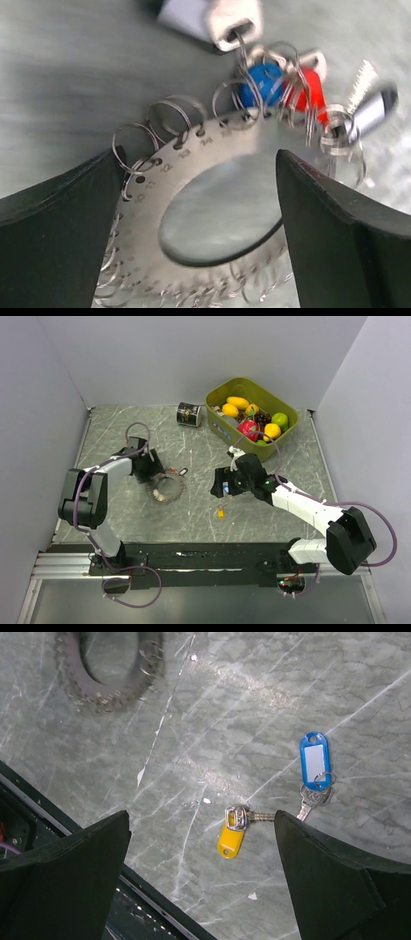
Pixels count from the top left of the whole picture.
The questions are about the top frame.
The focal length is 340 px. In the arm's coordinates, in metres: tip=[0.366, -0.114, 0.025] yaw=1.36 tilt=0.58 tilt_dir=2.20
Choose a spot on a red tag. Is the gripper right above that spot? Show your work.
Red tag: pixel (312, 91)
Where the gripper would land: (189, 142)
Error right in the image ≈ 0.065 m
Error up in the image ≈ 0.018 m
Image right, in the arm's axes = (cos(yaw), sin(yaw)) = (cos(1.36), sin(1.36)) = (0.209, 0.978)
Image up, in the arm's axes = (-sin(yaw), cos(yaw)) = (-0.978, 0.209)
Move = error right · image right + error up · image up = 0.065 · (0.209, 0.978) + 0.018 · (-0.978, 0.209) = (-0.004, 0.067) m
New position = tip + move = (0.366, -0.114) + (-0.004, 0.067) = (0.362, -0.047) m
Distance to move = √((-0.004)² + 0.067²) = 0.067 m
Lined up (within 0.02 m)? 0.067 ≥ 0.02, so no
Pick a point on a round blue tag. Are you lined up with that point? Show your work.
Round blue tag: pixel (264, 82)
Where the gripper would land: (189, 142)
Error right in the image ≈ 0.036 m
Error up in the image ≈ 0.026 m
Image right, in the arm's axes = (cos(yaw), sin(yaw)) = (cos(1.36), sin(1.36)) = (0.209, 0.978)
Image up, in the arm's axes = (-sin(yaw), cos(yaw)) = (-0.978, 0.209)
Move = error right · image right + error up · image up = 0.036 · (0.209, 0.978) + 0.026 · (-0.978, 0.209) = (-0.018, 0.041) m
New position = tip + move = (0.366, -0.114) + (-0.018, 0.041) = (0.348, -0.073) m
Distance to move = √((-0.018)² + 0.041²) = 0.045 m
Lined up (within 0.02 m)? 0.045 ≥ 0.02, so no
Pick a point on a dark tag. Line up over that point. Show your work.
Dark tag: pixel (182, 1)
Where the gripper would land: (189, 142)
Error right in the image ≈ -0.001 m
Error up in the image ≈ 0.064 m
Image right, in the arm's axes = (cos(yaw), sin(yaw)) = (cos(1.36), sin(1.36)) = (0.209, 0.978)
Image up, in the arm's axes = (-sin(yaw), cos(yaw)) = (-0.978, 0.209)
Move = error right · image right + error up · image up = -0.001 · (0.209, 0.978) + 0.064 · (-0.978, 0.209) = (-0.063, 0.012) m
New position = tip + move = (0.366, -0.114) + (-0.063, 0.012) = (0.303, -0.102) m
Distance to move = √((-0.063)² + 0.012²) = 0.064 m
Already lined up (within 0.02 m)? 0.064 ≥ 0.02, so no
